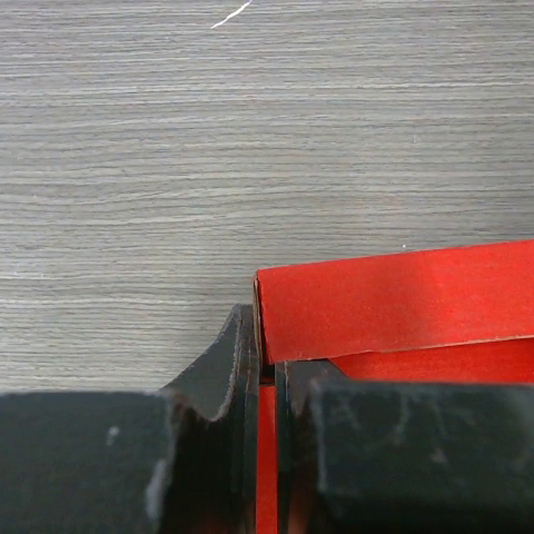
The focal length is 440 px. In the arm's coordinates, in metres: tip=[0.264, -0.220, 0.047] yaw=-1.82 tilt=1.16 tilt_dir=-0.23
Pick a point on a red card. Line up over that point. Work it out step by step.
Red card: pixel (442, 298)
Where the gripper would land: (266, 322)
Offset right in the image ~ 0.046 m
Offset up in the image ~ -0.002 m
Image right, in the arm's axes = (cos(yaw), sin(yaw)) = (cos(-1.82), sin(-1.82)) = (-0.247, -0.969)
Image up, in the arm's axes = (-sin(yaw), cos(yaw)) = (0.969, -0.247)
Move = offset right * image right + offset up * image up = 0.046 * (-0.247, -0.969) + (-0.002) * (0.969, -0.247) = (-0.013, -0.044) m
New position = tip + move = (0.264, -0.220) + (-0.013, -0.044) = (0.251, -0.264) m
Length of the move = sqrt((-0.013)**2 + (-0.044)**2) = 0.046 m
Lined up already (within 0.02 m)? 0.046 >= 0.02, so no
